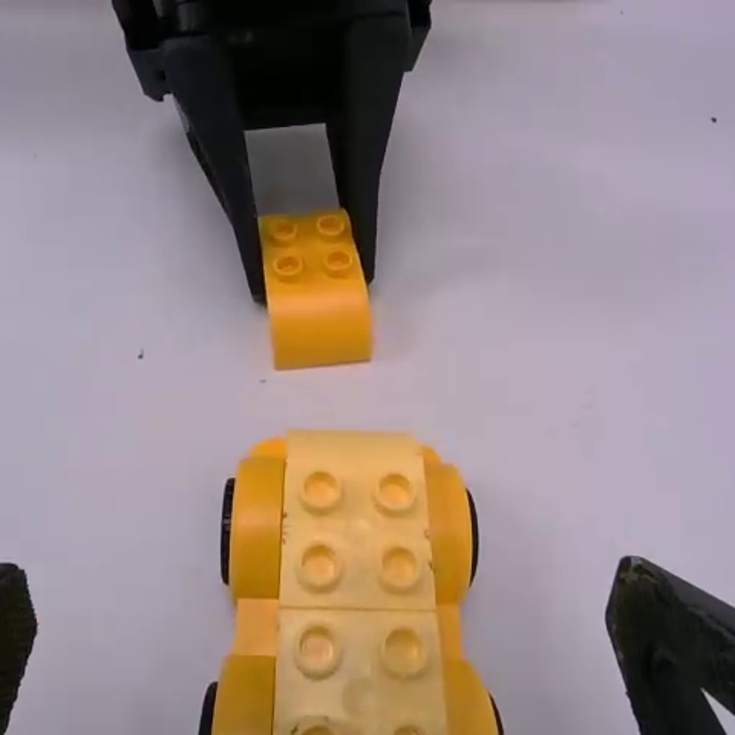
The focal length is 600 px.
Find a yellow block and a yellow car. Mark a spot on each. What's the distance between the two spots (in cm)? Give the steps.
Yellow block: at (314, 274), depth ≈ 19.3 cm
Yellow car: at (351, 529), depth ≈ 12.7 cm
Gap across the image ≈ 6.5 cm
Depth gap = 19.3 − 12.7 = 6.6 cm
Distance = √(gap across the image² + depth gap²) = √(6.5² + 6.6²) = 9.3 cm
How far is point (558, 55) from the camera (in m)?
0.315
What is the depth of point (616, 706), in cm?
14.6
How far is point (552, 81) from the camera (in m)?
0.301
